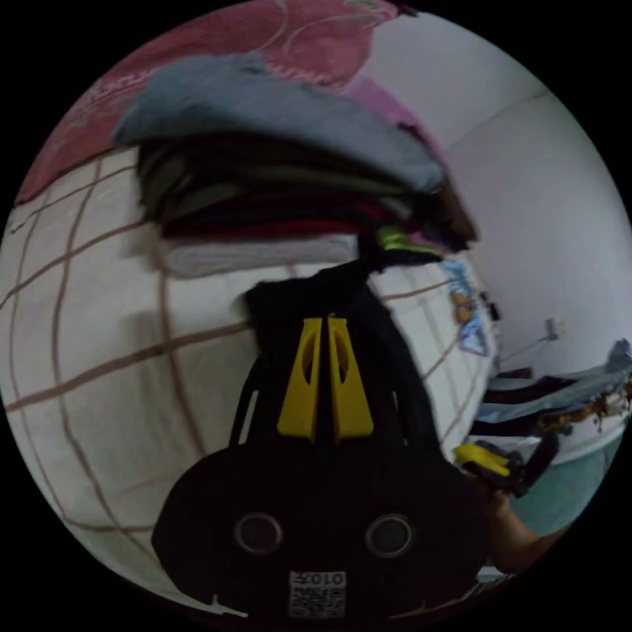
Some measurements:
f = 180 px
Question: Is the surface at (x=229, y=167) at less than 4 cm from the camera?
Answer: No

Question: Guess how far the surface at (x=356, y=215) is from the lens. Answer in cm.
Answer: Looks like 25.1 cm.

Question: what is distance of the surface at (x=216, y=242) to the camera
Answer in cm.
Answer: 20.2 cm, roughly.

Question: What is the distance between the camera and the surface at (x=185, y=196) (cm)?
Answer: Roughly 10.5 cm.

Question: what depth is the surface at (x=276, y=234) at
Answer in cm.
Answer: Depth: 23.4 cm.

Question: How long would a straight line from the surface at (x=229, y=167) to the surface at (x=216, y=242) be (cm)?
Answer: 11.9 cm or so.

